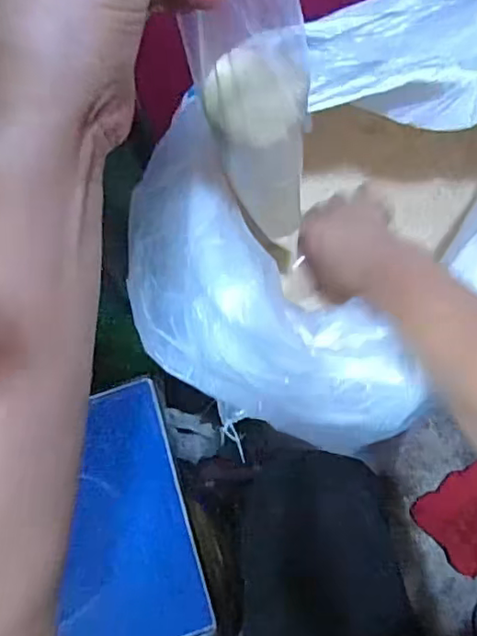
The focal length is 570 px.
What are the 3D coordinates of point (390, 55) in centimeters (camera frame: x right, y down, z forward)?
(11.2, -19.3, 41.4)

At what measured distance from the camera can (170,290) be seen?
406 millimetres

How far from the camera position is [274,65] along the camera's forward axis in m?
0.33

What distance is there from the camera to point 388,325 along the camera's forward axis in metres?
0.41

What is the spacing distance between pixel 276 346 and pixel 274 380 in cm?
2.4

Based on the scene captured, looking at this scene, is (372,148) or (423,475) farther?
(423,475)

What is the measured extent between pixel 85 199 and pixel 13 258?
0.04 metres

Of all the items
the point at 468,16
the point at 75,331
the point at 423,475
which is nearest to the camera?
the point at 75,331

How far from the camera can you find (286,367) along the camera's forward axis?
391 millimetres

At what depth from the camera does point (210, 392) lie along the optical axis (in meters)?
0.40

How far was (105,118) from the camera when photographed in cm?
22.7

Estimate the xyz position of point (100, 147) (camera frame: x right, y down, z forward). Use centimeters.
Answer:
(-5.3, -6.6, 23.2)

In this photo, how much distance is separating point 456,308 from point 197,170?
0.21 m

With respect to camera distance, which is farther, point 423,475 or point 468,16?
point 423,475

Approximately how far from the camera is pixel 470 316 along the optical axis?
0.35 metres

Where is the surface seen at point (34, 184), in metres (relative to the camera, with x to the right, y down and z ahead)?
(-0.071, -0.047, 0.213)

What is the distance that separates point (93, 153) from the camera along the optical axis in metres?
0.23

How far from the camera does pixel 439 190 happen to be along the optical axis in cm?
55.4

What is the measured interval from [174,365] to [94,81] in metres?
0.23

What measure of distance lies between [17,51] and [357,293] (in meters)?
0.29

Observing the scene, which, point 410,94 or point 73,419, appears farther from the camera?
point 410,94

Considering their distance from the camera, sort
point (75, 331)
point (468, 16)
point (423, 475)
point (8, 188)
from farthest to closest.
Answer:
point (423, 475), point (468, 16), point (75, 331), point (8, 188)

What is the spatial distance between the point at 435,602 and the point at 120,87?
2.727ft
